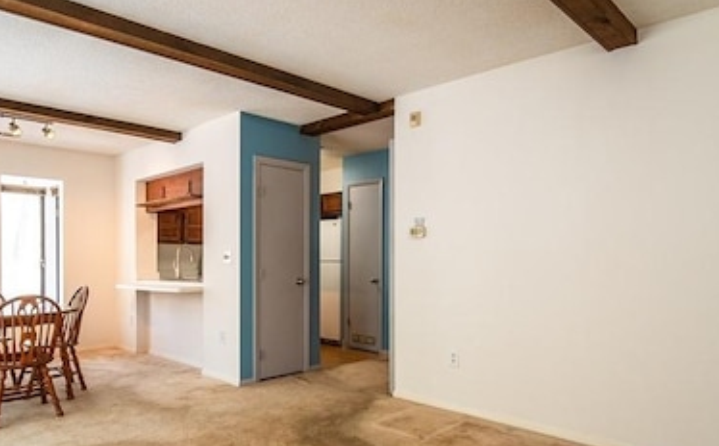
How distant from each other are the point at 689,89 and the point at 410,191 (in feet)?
6.78

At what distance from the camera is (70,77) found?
13.5 ft

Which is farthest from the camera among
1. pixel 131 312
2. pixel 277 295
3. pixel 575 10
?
pixel 131 312

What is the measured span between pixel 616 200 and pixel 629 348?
924mm

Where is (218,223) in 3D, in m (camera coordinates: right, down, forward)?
(-1.42, 0.03, 5.22)

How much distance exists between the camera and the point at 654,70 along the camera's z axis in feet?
10.4

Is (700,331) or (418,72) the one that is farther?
(418,72)

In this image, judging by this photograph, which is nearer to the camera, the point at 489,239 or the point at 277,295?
the point at 489,239

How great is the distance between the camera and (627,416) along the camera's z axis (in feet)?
10.2

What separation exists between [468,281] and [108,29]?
2.90 m

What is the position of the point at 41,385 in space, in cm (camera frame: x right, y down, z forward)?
(-264, 136, 418)

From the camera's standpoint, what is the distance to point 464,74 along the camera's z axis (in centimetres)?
402

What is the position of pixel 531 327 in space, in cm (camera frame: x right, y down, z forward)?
(121, 74, 357)

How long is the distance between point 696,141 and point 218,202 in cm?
403

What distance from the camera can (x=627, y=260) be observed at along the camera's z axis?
3183 mm

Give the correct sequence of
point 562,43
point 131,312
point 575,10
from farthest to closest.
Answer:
point 131,312 → point 562,43 → point 575,10

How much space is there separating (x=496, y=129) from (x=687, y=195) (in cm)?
135

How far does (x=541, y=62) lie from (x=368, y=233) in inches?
132

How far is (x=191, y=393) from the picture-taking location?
448cm

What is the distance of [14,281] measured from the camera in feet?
20.9

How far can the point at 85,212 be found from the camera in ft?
22.2

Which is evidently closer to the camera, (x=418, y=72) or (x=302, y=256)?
(x=418, y=72)

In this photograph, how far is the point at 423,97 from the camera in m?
4.38
